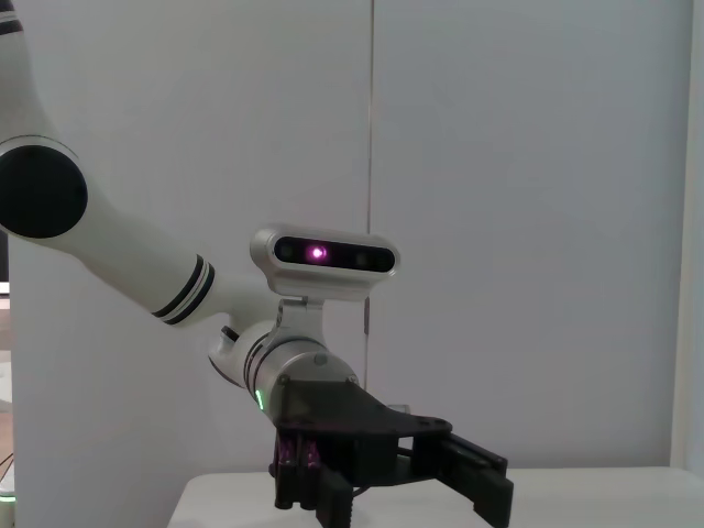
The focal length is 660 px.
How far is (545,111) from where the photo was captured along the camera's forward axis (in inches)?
28.97

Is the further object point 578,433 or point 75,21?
point 578,433

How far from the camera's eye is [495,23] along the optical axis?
0.719 m

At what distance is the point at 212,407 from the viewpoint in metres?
0.720

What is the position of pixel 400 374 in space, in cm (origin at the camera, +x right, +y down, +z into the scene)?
(4.7, 12.2, 74.6)

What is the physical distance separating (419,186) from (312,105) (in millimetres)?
143

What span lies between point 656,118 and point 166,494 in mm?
679

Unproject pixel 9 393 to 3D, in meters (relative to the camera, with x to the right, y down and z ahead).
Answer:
(-0.543, 0.198, 1.044)

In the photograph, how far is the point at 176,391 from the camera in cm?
71.3

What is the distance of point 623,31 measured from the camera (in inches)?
29.02

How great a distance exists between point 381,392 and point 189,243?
0.264 meters

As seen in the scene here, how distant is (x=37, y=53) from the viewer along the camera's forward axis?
25.97 inches

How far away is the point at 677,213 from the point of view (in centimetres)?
76.7

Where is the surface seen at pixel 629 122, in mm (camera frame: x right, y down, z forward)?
(301, -160, 749)

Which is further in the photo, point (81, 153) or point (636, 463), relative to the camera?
point (636, 463)

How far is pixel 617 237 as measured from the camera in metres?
0.762

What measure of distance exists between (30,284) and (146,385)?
6.13 inches

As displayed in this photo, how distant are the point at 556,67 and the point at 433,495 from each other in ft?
1.554

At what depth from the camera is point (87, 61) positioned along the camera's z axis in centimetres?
66.7

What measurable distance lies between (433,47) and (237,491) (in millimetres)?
503

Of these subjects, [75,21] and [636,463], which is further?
[636,463]
